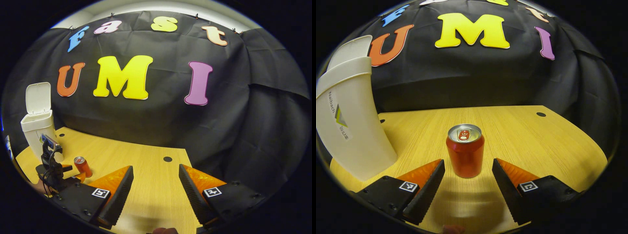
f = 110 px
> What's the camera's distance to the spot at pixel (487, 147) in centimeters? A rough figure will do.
25
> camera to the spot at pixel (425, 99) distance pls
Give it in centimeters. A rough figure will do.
46
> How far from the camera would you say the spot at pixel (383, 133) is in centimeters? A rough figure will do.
17
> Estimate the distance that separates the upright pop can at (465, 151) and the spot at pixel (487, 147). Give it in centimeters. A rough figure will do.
13
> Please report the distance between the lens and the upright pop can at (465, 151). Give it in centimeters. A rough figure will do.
13
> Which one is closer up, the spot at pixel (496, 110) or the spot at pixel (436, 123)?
spot at pixel (436, 123)
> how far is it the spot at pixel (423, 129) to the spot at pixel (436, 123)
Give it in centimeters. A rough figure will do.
5
